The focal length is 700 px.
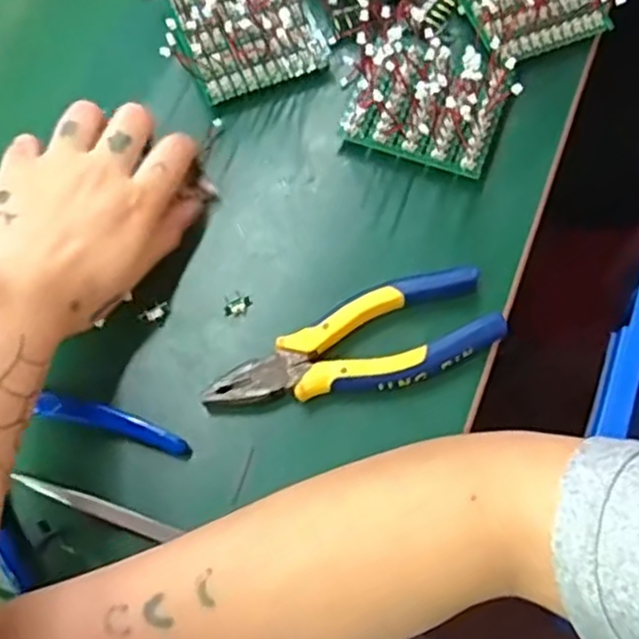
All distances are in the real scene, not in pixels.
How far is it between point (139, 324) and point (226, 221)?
7.8 cm

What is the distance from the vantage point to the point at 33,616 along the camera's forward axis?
0.913 ft

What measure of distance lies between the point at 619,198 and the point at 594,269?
0.079m

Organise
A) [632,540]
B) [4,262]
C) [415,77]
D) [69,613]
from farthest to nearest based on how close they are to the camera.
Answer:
[415,77] > [4,262] > [69,613] > [632,540]

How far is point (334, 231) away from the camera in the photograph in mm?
408

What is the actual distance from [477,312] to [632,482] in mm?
146

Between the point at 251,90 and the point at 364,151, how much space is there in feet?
0.259

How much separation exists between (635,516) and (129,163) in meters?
0.286

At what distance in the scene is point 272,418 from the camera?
0.367 m

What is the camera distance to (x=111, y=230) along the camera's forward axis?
349 millimetres

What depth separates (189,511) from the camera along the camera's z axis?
34.9cm

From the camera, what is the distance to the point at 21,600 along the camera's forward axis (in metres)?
0.282

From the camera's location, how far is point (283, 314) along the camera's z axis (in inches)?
15.12

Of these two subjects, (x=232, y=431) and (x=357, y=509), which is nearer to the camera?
(x=357, y=509)

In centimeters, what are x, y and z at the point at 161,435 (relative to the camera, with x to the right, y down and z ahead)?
(-7.8, 5.8, 35.3)

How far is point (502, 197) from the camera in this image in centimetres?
40.5

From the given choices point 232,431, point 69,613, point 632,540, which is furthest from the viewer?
point 232,431

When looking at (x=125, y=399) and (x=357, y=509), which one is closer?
(x=357, y=509)

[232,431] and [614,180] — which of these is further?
[614,180]

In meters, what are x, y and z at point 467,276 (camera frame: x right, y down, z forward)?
(0.080, -0.023, 0.371)

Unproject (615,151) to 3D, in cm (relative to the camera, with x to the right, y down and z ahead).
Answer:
(29.6, -16.8, 68.3)

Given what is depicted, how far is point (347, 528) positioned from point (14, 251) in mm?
194

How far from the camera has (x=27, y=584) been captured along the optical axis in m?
0.332
